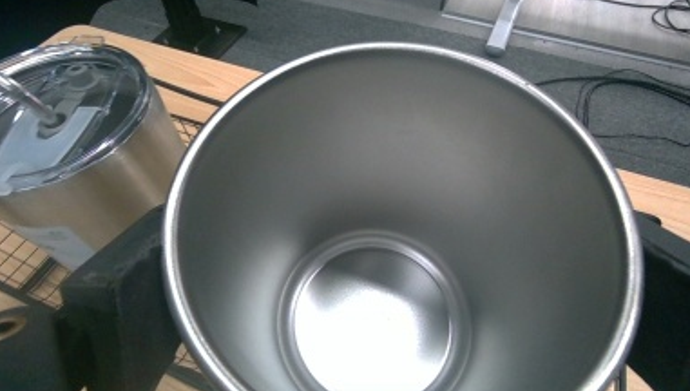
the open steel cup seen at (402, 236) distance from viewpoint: 114 mm
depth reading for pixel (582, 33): 1552 mm
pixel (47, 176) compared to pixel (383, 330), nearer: pixel (383, 330)
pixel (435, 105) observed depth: 87 mm
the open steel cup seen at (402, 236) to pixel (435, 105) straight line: 42 mm
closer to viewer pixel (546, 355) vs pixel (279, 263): pixel (546, 355)
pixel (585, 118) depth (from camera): 1293 mm
